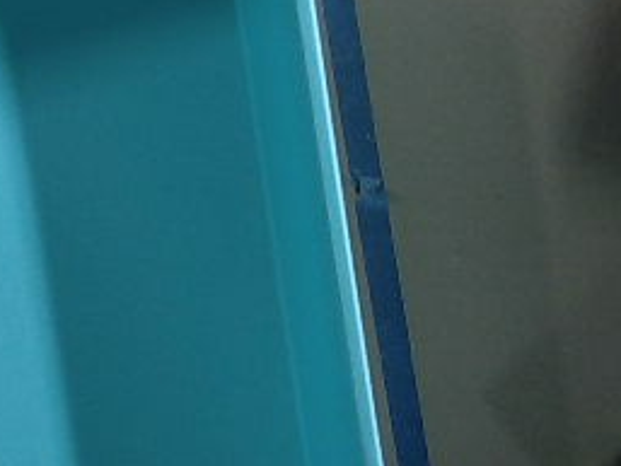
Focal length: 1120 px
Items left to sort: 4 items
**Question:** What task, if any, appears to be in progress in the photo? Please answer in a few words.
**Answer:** Unclear; no activity is visible

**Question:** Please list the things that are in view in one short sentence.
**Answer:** A teal box-like container and a dark blue strip on a plain surface are in view.

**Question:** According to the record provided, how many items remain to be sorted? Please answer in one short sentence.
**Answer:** There are 4 items left to sort.

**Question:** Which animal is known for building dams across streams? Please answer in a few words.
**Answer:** The beaver

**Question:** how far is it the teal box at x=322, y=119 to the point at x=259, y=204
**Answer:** It's about 10.4cm.

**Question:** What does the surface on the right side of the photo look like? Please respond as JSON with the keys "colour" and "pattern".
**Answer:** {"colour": "greyish brown", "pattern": "plain"}

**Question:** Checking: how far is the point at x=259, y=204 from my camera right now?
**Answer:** It's about 35.6cm away.

